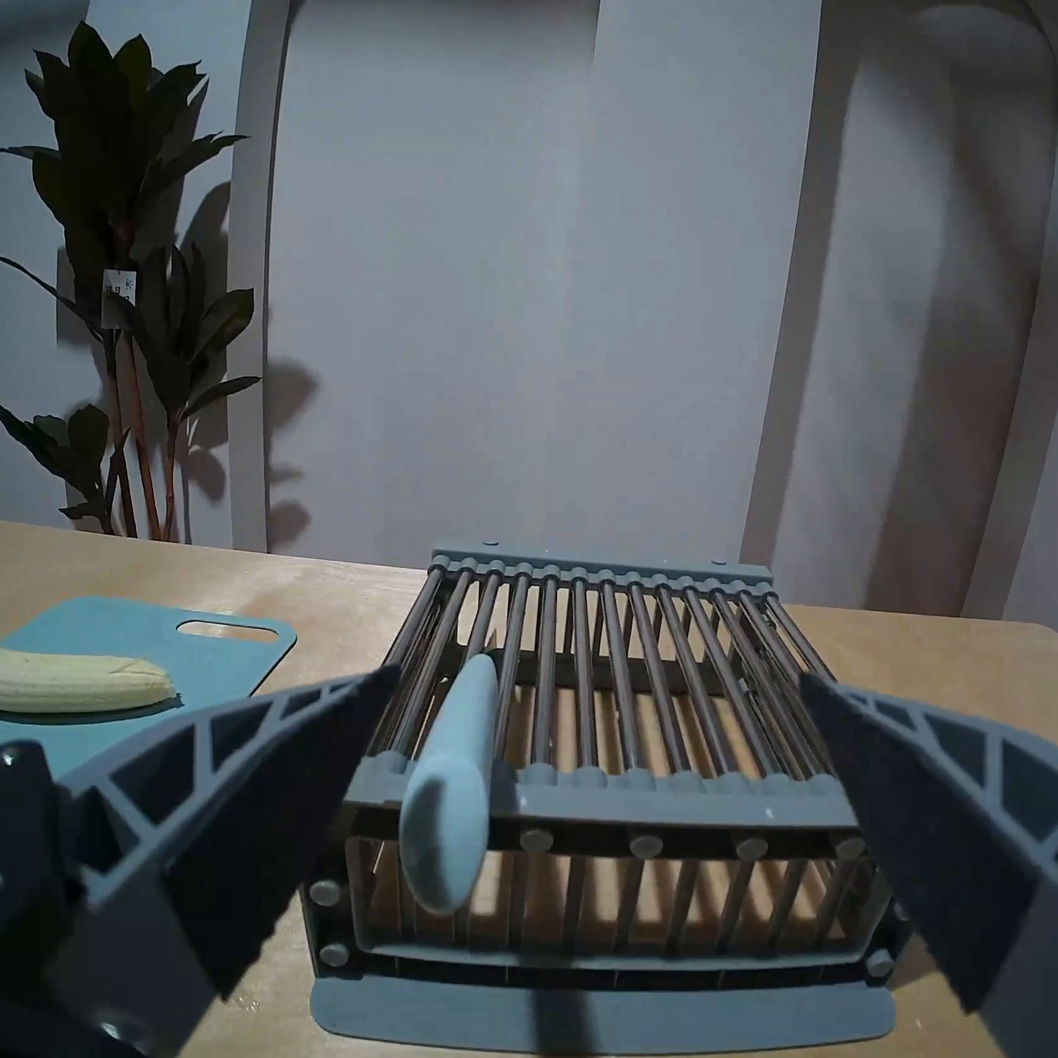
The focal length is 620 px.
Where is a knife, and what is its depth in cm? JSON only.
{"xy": [450, 795], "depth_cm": 12.7}
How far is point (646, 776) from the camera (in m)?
0.202
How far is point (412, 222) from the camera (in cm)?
149.8
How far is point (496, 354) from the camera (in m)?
1.593
